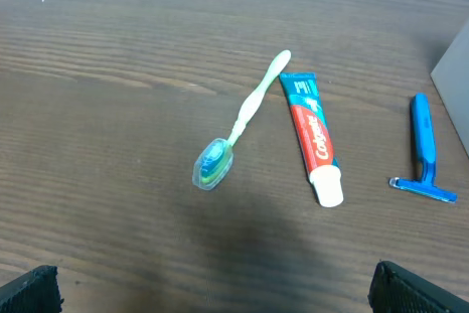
> Which is closer, the blue Gillette razor or the toothbrush at (213, 163), to the gripper fingertips?
toothbrush
